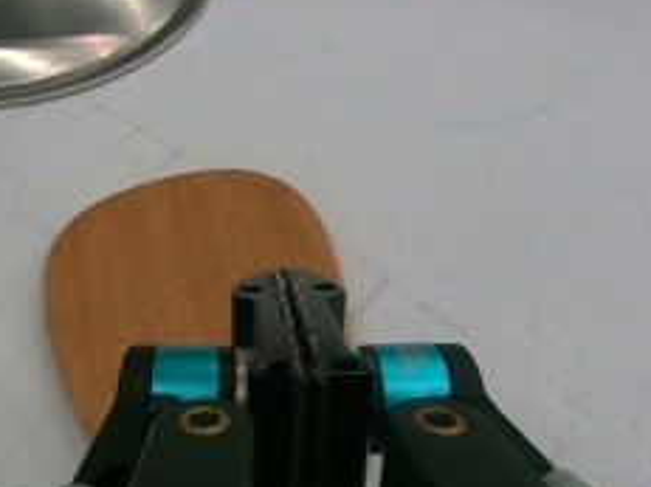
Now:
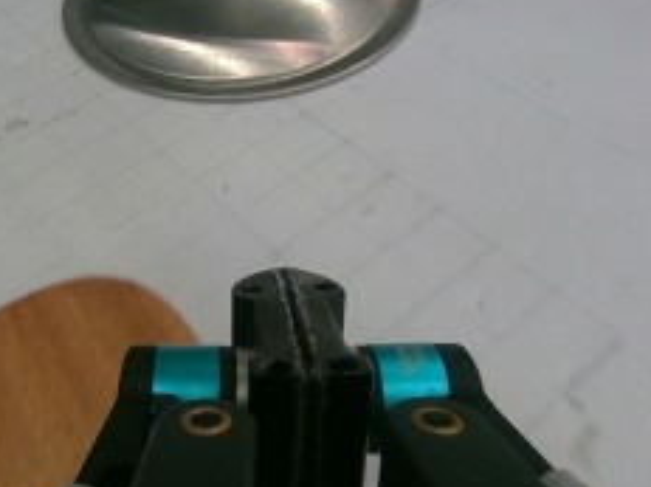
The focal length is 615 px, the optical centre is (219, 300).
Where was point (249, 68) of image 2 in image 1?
[43, 69]
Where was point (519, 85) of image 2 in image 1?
[303, 54]
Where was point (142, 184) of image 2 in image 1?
out of view
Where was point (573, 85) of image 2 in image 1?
[352, 48]
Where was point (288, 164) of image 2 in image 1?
[81, 157]
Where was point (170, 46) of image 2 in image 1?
out of view
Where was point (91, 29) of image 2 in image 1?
out of view
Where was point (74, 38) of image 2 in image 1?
out of view
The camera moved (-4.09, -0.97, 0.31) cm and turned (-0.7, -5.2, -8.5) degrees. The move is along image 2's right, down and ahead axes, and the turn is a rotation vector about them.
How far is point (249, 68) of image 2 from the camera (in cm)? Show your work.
Same point in image 1: (43, 69)
Lens distortion: small
Corrected for the turn = (43, 69) rotated by (0.7, 5.2, 8.5) degrees = (137, 46)
Disparity in x = 137 − 249 = -112 px
Pixels from centre = 137 − 219 = -82 px
Depth = (focal length × move right − pixels from centre × move ahead) ÷ disparity = (615 × (-4.09) − (-82) × 0.31) ÷ (-112) = (-2515.35 − (-25.42)) ÷ (-112) = -2489.93 ÷ (-112) = 22.2 cm
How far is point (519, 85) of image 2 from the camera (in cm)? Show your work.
Same point in image 1: (303, 54)
Lens distortion: small
Corrected for the turn = (303, 54) rotated by (0.7, 5.2, 8.5) degrees = (398, 60)
Disparity in x = 398 − 519 = -121 px
Pixels from centre = 398 − 219 = 179 px
Depth = (focal length × move right − pixels from centre × move ahead) ÷ disparity = (615 × (-4.09) − 179 × 0.31) ÷ (-121) = (-2515.35 − 55.49) ÷ (-121) = -2570.84 ÷ (-121) = 21.2 cm
